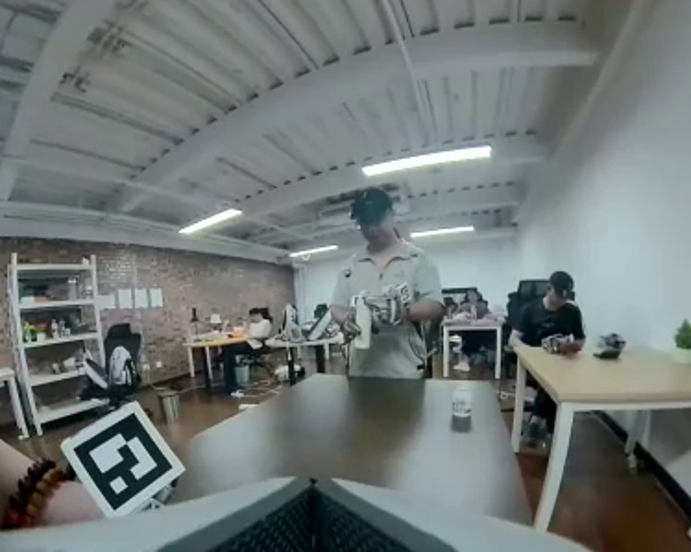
(1) From the camera's point of view, is the point at x=429, y=438 more than 0.3 m away? Yes or no?
Solution: yes
(2) From the camera's point of view, is the point at x=137, y=303 more than 9 m away? Yes or no?
Solution: no
(3) From the camera's point of view, is the point at x=464, y=185 more than 3 m away? Yes or no?
Solution: yes
(4) From the camera's point of view, is the point at x=547, y=312 more than 3 m away? Yes or no?
Solution: no
(5) From the camera's point of view, is the point at x=102, y=324 more than 1.4 m away? Yes or no?
Solution: yes
(6) From the camera's point of view, is the point at x=80, y=418 more than 5.2 m away? Yes or no?
Solution: no
(7) How far into the scene is the point at x=555, y=259, counting from the camera? Measure in m. Digits only.
Solution: 3.42
